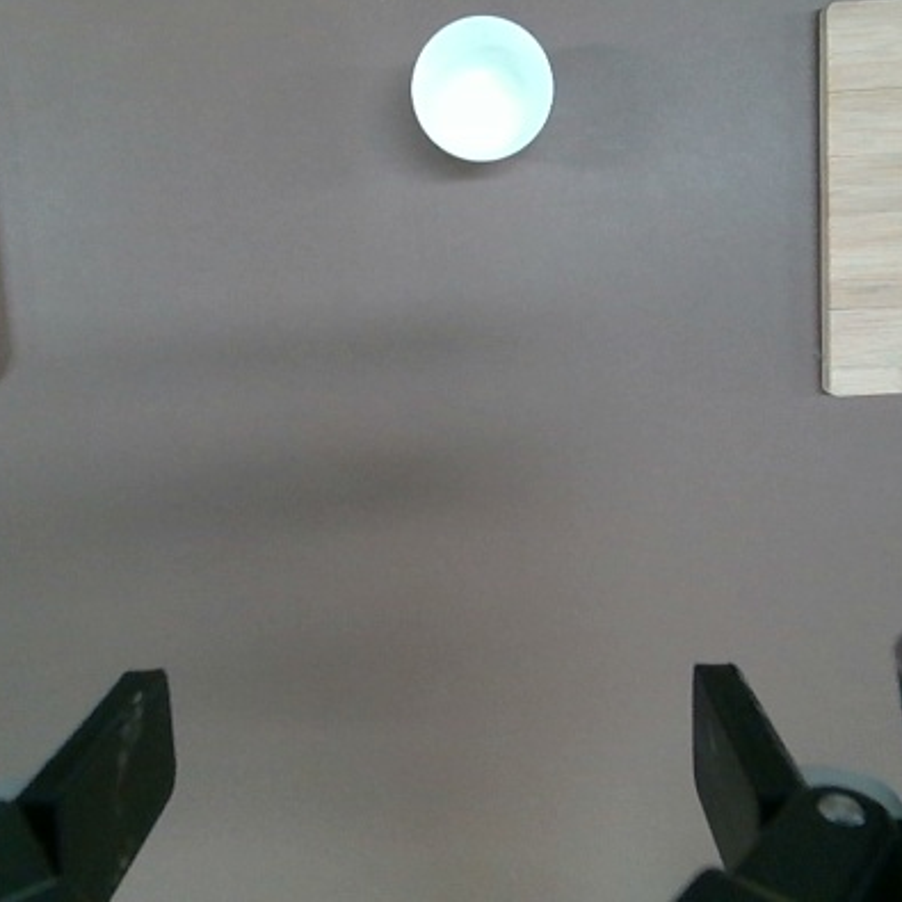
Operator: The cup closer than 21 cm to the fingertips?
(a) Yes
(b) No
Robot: (b) No
